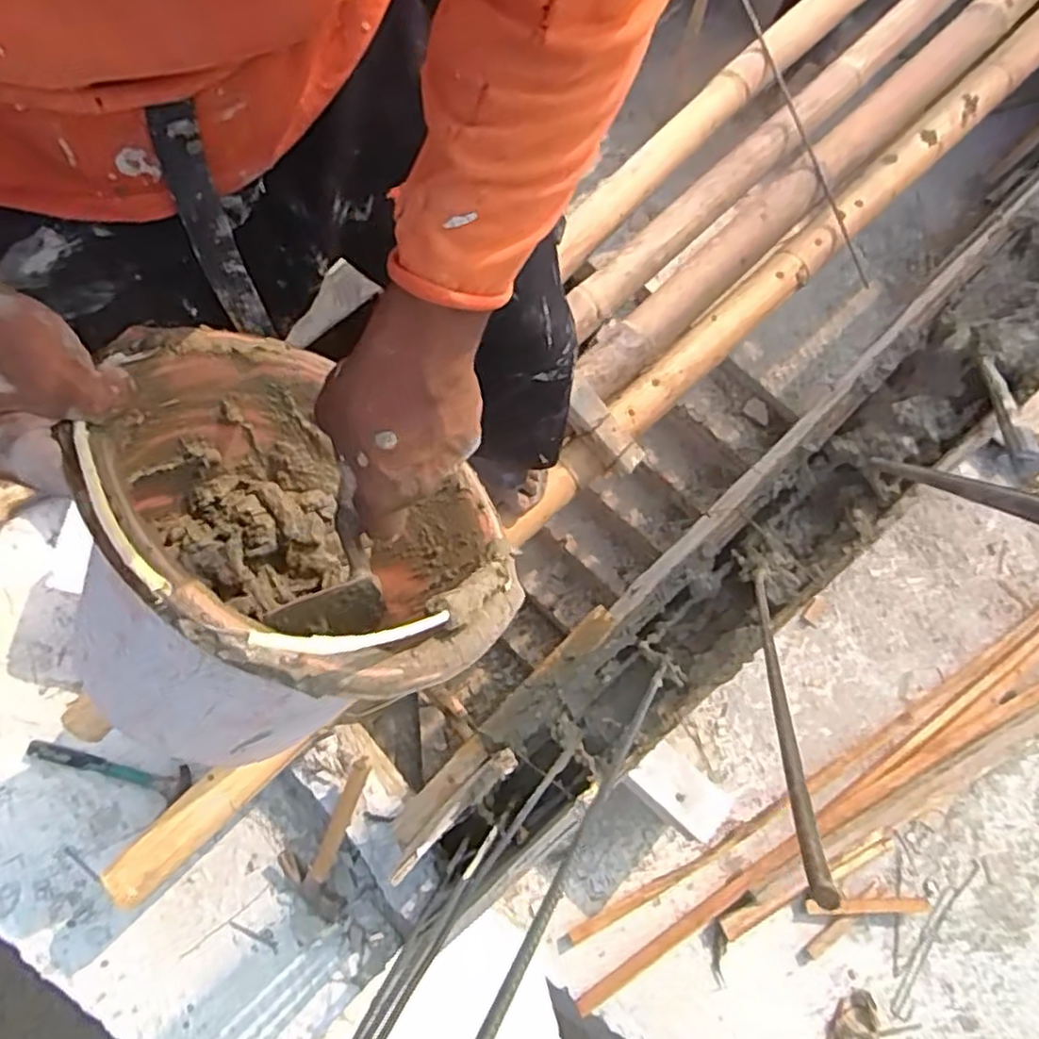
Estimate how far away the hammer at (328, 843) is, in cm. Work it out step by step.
Edges: (362, 757), (330, 921)
Real size across the view ~ 25.6 cm
Apparent size = sqrt((362 - 330)**2 + (921 - 757)**2) = 167 px
Focal length ~ 710 px
Distance from the camera = focal length * real size / apparent size = 710 * 25.6 / 167 = 108.8 cm
